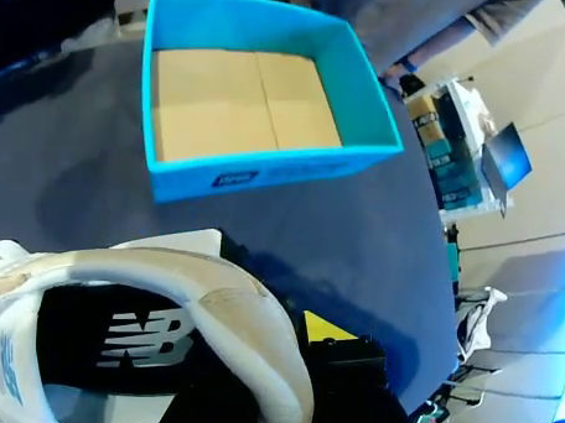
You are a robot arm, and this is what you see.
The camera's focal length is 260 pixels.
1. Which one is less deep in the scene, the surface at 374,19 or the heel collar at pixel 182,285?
the heel collar at pixel 182,285
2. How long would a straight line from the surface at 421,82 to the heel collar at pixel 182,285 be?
approximately 101.4 inches
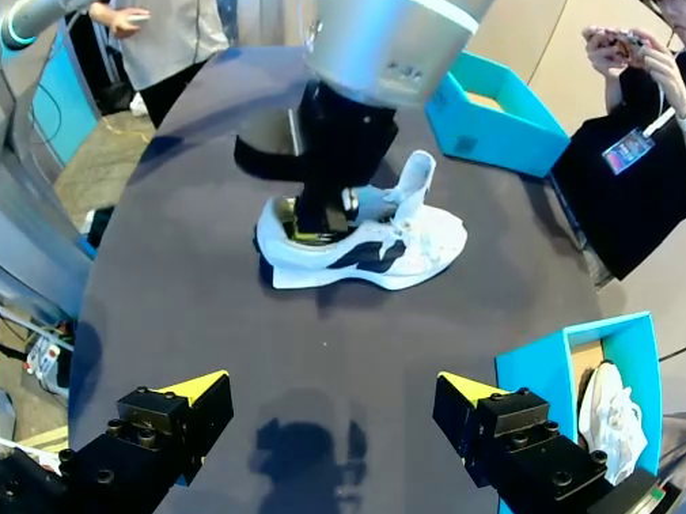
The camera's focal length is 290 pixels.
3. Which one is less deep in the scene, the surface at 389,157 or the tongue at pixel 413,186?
the tongue at pixel 413,186
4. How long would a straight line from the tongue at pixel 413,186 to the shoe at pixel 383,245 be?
approximately 3.0 inches
